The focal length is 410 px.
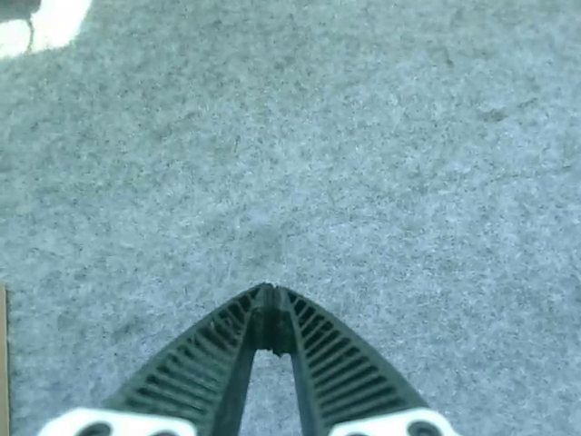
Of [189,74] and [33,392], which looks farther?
[189,74]

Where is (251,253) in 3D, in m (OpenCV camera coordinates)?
(-0.024, 0.017, 0.199)

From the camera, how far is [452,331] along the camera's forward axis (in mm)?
184

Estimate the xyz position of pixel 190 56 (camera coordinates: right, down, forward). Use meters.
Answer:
(-0.065, -0.094, 0.240)

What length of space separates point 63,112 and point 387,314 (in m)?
0.207

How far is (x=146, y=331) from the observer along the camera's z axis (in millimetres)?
190

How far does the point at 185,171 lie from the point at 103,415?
15.6 cm

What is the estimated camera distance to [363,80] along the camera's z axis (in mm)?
229

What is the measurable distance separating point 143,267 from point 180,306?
0.027 m

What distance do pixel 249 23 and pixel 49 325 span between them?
19.6 cm

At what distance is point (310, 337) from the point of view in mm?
103

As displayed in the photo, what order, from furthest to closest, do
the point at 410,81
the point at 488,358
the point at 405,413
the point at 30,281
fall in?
the point at 410,81 → the point at 30,281 → the point at 488,358 → the point at 405,413

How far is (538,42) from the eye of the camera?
0.233 meters

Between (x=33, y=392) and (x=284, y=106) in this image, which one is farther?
(x=284, y=106)

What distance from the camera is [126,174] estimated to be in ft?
0.711

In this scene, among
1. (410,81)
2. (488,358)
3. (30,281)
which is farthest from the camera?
(410,81)

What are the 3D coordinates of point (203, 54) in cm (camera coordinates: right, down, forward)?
(-5.7, -9.5, 24.0)

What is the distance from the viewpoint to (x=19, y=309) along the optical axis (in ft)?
0.645

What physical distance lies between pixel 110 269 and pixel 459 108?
198mm

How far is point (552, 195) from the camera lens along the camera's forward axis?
0.203m

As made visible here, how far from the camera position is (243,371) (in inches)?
4.06

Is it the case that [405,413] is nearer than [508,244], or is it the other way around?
[405,413]

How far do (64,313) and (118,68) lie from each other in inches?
5.51
